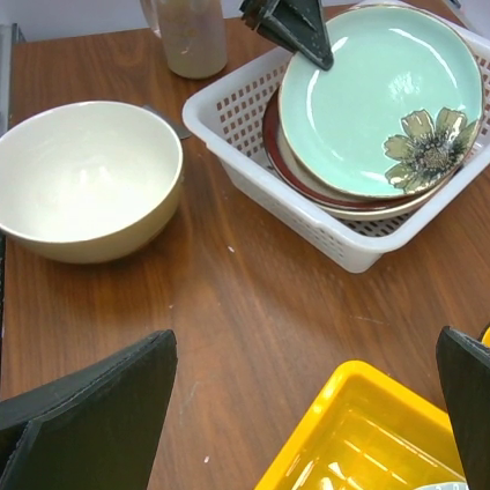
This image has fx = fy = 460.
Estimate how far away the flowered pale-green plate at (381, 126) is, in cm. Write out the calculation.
Real size ~ 19.5 cm
Opposite edges: (280, 101), (482, 101)
Size in the image = 482 - 280 = 202 px
Distance = focal length * real size / size in the image = 460 * 19.5 / 202 = 44.4 cm
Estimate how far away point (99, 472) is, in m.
0.095
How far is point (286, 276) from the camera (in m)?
0.468
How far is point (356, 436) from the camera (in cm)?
38.3
